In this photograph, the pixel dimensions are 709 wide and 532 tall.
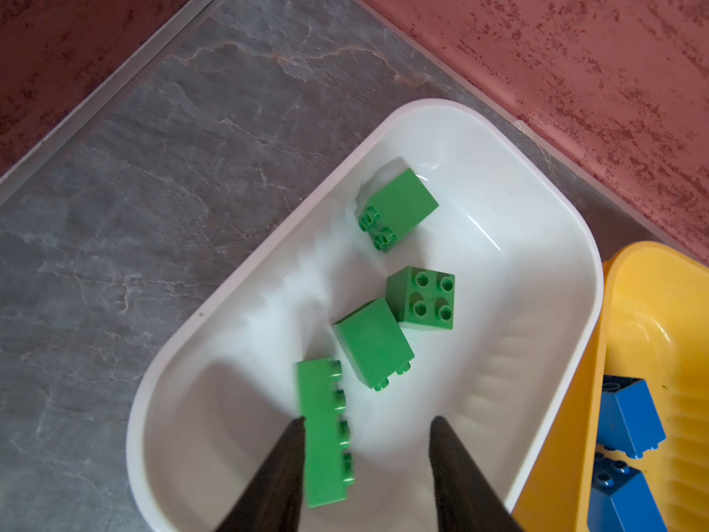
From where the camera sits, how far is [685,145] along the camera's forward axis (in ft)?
0.786

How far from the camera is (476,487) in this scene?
65 millimetres

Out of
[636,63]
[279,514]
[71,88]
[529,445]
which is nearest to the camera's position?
[279,514]

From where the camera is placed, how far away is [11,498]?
157 mm

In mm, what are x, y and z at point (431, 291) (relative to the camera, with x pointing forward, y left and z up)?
(178, -46, -14)

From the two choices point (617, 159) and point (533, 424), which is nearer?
point (533, 424)

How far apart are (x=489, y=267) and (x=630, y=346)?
0.147 metres

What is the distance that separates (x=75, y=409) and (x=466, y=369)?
9.21 inches

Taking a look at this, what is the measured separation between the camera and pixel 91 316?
7.00 inches

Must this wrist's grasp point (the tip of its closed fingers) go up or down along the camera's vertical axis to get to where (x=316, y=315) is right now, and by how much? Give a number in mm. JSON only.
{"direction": "up", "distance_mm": 20}

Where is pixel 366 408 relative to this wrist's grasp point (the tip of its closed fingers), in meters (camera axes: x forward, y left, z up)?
(0.101, -0.005, -0.036)

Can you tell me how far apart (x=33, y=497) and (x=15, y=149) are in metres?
0.215

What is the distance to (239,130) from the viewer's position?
0.217 metres

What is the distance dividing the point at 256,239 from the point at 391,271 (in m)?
0.096

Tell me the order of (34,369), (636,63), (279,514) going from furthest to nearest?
(636,63), (34,369), (279,514)

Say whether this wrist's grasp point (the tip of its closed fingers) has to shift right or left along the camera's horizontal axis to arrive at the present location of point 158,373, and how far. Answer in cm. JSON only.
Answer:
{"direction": "left", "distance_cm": 8.0}

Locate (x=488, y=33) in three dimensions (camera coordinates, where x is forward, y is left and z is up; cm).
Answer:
(25.3, -11.7, 18.9)

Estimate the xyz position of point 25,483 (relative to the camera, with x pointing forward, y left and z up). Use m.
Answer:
(0.159, 0.166, -0.102)

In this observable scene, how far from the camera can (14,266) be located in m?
0.176

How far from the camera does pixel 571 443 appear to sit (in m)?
0.162

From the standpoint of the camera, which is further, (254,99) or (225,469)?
(254,99)

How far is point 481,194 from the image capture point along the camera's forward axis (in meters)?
0.216

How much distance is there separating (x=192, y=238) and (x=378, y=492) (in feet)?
0.622

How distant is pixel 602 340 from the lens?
16.6 centimetres

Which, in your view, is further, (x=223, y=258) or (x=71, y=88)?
(x=71, y=88)

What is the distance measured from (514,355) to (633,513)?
0.385 ft

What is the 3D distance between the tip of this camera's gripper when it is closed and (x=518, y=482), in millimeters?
100
